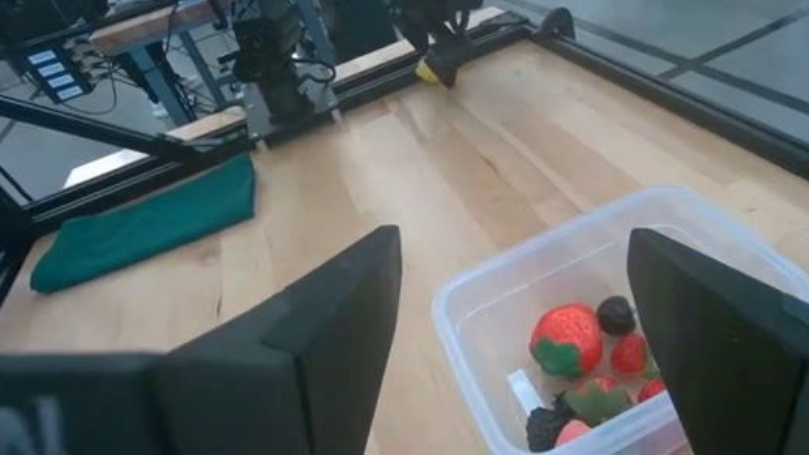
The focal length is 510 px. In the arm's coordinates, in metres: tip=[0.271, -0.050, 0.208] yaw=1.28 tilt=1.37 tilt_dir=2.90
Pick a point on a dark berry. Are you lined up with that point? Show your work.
Dark berry: at (618, 321)
Going straight down, the gripper lands: below the image
Offset right in the image ≈ 0.036 m
Offset up in the image ≈ 0.147 m
Image right, in the arm's axes = (cos(yaw), sin(yaw)) = (cos(1.28), sin(1.28)) = (0.287, 0.958)
Image up, in the arm's axes = (-sin(yaw), cos(yaw)) = (-0.958, 0.287)
Move = offset right * image right + offset up * image up = 0.036 * (0.287, 0.958) + 0.147 * (-0.958, 0.287) = (-0.130, 0.077) m
Target = tip + move = (0.271, -0.050) + (-0.130, 0.077) = (0.141, 0.027) m
Length of the move = sqrt((-0.130)^2 + 0.077^2) = 0.151 m
Lined up (within 0.02 m)? 0.151 >= 0.02, so no
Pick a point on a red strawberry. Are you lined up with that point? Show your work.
Red strawberry: at (565, 343)
Going straight down, the gripper lands: below the image
Offset right in the image ≈ 0.001 m
Offset up in the image ≈ 0.119 m
Image right, in the arm's axes = (cos(yaw), sin(yaw)) = (cos(1.28), sin(1.28)) = (0.287, 0.958)
Image up, in the arm's axes = (-sin(yaw), cos(yaw)) = (-0.958, 0.287)
Move = offset right * image right + offset up * image up = 0.001 * (0.287, 0.958) + 0.119 * (-0.958, 0.287) = (-0.114, 0.035) m
Target = tip + move = (0.271, -0.050) + (-0.114, 0.035) = (0.157, -0.015) m
Length of the move = sqrt((-0.114)^2 + 0.035^2) = 0.119 m
Lined up (within 0.02 m)? 0.119 >= 0.02, so no
